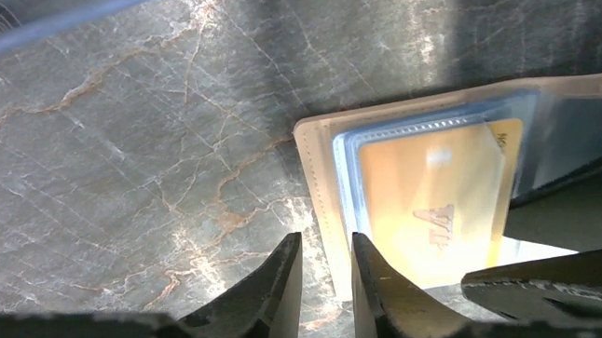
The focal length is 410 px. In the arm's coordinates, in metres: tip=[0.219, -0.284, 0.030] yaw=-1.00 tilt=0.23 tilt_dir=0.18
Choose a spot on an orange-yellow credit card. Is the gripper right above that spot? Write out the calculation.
Orange-yellow credit card: pixel (429, 210)
Spot straight below the gripper: (322, 210)
Offset right in the image ≈ 0.042 m
Offset up in the image ≈ 0.003 m
Image right, in the arm's axes = (cos(yaw), sin(yaw)) = (cos(-1.00), sin(-1.00)) = (0.540, -0.841)
Image up, in the arm's axes = (-sin(yaw), cos(yaw)) = (0.841, 0.540)
Move = offset right * image right + offset up * image up = 0.042 * (0.540, -0.841) + 0.003 * (0.841, 0.540) = (0.025, -0.034) m
Target = tip + move = (0.219, -0.284) + (0.025, -0.034) = (0.244, -0.318) m
Distance to move = sqrt(0.025^2 + (-0.034)^2) = 0.042 m
Lined up (within 0.02 m)? 0.042 >= 0.02, so no
